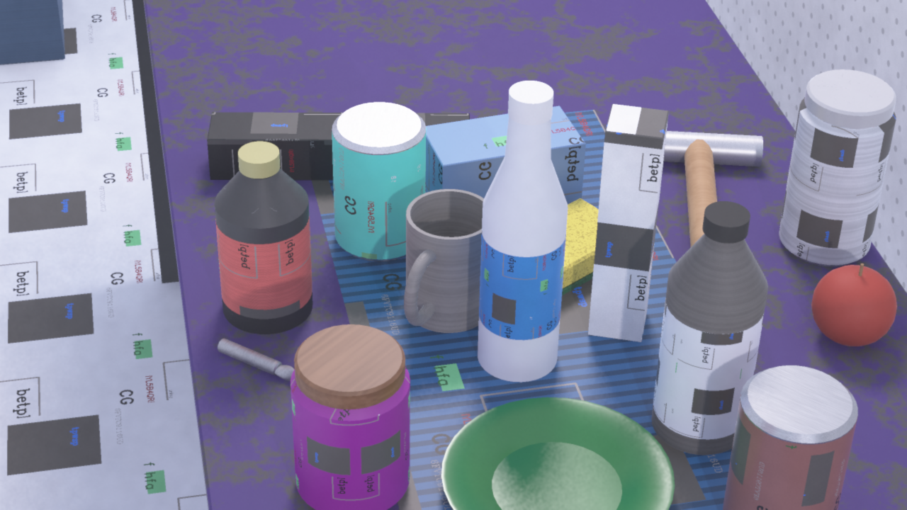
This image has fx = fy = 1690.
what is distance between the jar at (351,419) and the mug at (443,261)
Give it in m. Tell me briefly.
The distance is about 0.21 m.

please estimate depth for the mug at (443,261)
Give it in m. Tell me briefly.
About 1.26 m.

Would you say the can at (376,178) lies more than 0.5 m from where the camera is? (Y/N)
Y

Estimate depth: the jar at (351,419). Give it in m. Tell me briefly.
Roughly 1.08 m from the viewpoint.

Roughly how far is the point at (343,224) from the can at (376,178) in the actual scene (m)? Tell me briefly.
Roughly 0.06 m.

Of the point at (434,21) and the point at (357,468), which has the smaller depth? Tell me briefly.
The point at (357,468) is the nearer one.

